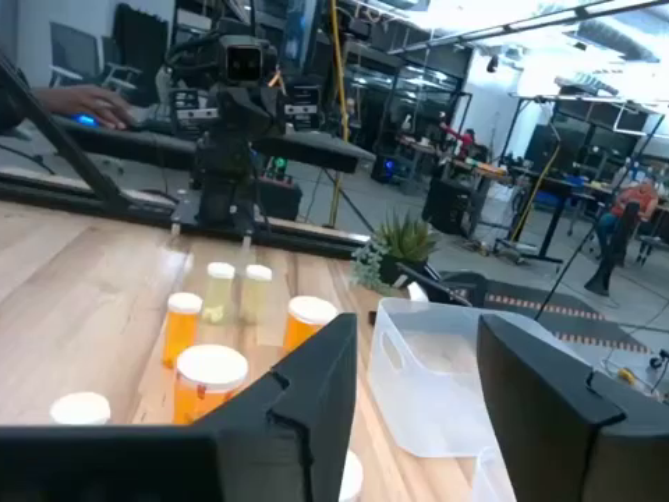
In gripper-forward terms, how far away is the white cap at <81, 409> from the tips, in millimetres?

98 millimetres

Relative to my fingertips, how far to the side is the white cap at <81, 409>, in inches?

6.7 inches to the left

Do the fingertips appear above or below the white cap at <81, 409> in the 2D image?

above

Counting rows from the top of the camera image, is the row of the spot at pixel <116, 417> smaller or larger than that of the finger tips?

larger

